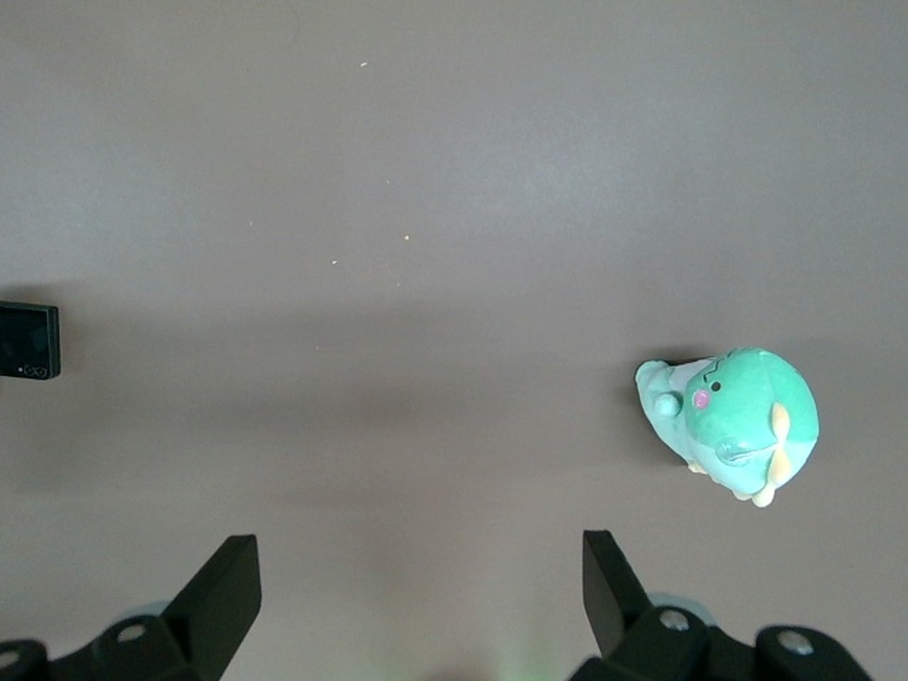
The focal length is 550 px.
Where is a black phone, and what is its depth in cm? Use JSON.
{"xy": [30, 327], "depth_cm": 60.1}
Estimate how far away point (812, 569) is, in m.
0.632
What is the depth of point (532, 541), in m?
0.638
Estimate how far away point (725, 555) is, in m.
0.633
